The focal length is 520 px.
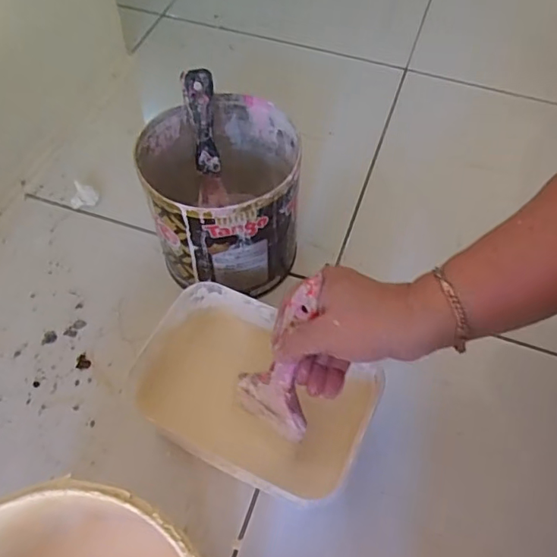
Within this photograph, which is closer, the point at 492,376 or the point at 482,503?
the point at 482,503

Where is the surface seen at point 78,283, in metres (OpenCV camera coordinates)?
(-0.219, 0.005, 0.574)

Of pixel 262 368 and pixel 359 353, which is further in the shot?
pixel 262 368

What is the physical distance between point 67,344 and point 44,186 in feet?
0.745

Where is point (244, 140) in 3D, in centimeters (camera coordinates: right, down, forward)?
(-3.6, -14.6, 55.7)

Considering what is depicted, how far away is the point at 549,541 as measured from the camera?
465mm

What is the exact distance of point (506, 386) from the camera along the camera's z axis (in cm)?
52.8

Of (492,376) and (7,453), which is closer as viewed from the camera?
(7,453)

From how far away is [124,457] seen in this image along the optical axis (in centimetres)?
48.6

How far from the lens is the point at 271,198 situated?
44.7 centimetres

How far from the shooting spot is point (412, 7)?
1.148 meters

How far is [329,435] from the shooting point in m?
0.469

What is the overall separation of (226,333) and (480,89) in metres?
0.525

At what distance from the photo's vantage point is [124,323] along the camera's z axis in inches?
21.57

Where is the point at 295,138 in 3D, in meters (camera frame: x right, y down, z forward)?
(0.016, -0.133, 0.497)

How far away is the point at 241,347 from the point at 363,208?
10.90 inches

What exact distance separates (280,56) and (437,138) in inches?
10.82

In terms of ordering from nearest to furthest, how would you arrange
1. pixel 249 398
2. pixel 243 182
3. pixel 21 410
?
1. pixel 249 398
2. pixel 21 410
3. pixel 243 182

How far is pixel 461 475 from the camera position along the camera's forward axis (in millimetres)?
489

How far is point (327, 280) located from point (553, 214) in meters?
0.149

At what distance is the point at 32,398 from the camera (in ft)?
1.659

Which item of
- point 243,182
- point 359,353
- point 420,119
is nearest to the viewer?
point 359,353

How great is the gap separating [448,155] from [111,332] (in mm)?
474
